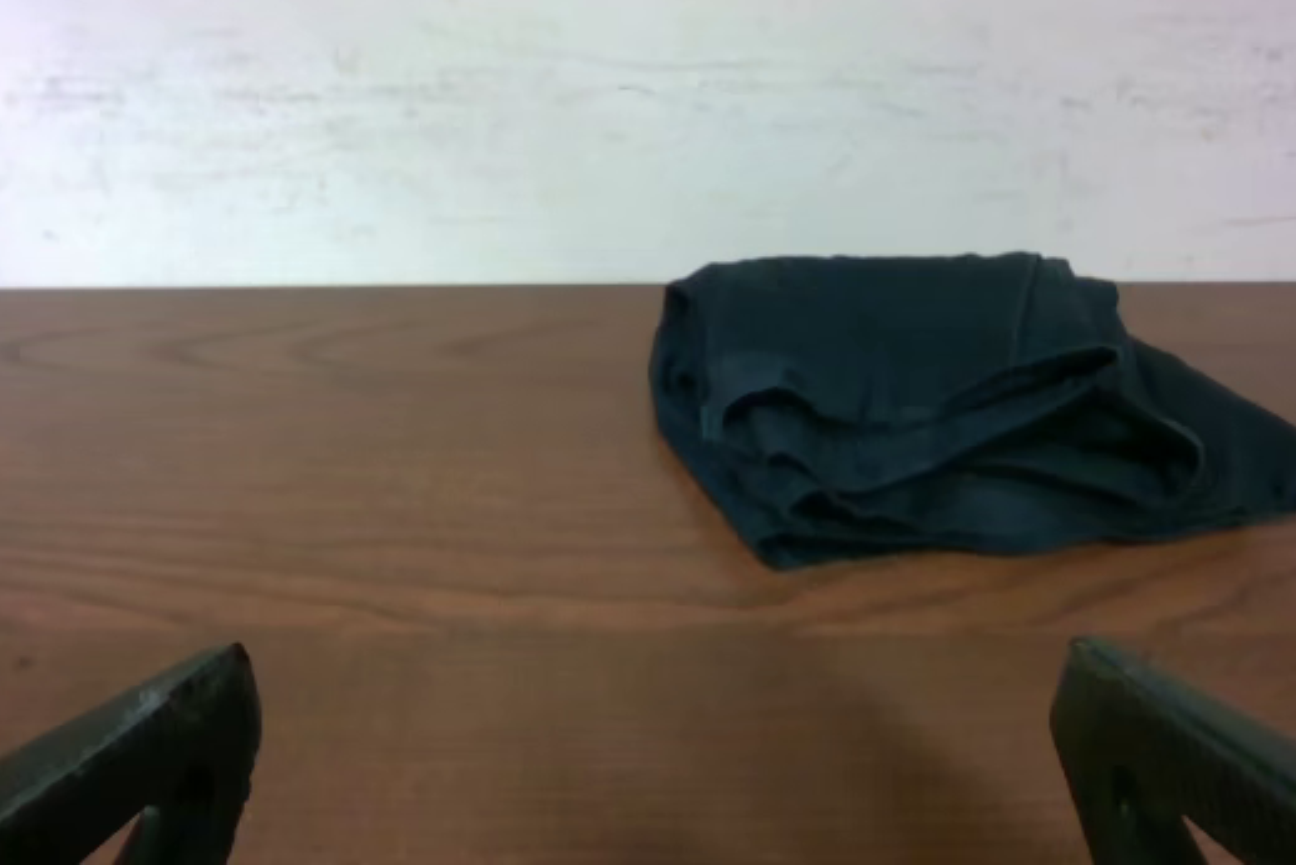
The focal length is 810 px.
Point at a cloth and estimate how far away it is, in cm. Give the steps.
Location: (915, 402)
Endpoints: (656, 420), (1218, 385)
Size in the image = sqrt((1218 - 656)^2 + (420 - 385)^2) = 563 px
True size ≈ 28.8 cm
Distance from the camera = focal length * true size / size in the image = 810 * 28.8 / 563 = 41.4 cm
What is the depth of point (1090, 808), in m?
0.09
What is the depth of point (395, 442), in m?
0.44
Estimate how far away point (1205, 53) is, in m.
0.52
